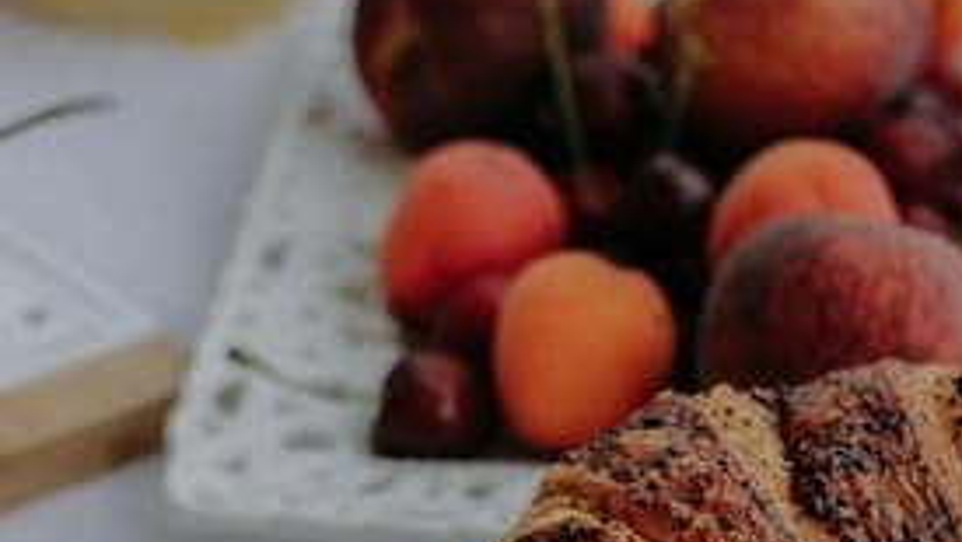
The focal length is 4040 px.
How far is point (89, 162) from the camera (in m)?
1.03
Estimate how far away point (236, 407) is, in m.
0.90
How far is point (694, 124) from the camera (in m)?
0.97
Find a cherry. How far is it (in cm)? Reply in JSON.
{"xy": [932, 152], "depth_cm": 96.8}
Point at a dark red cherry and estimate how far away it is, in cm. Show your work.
Location: (432, 407)
Edges: (372, 438), (481, 379)
Size in pixels = sqrt((481 - 372)**2 + (438 - 379)**2) = 124 px
Actual size ~ 2.7 cm
Distance = focal length * actual size / size in pixels = 4040 * 2.7 / 124 = 88.0 cm
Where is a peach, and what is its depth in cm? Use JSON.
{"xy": [841, 302], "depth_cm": 84.8}
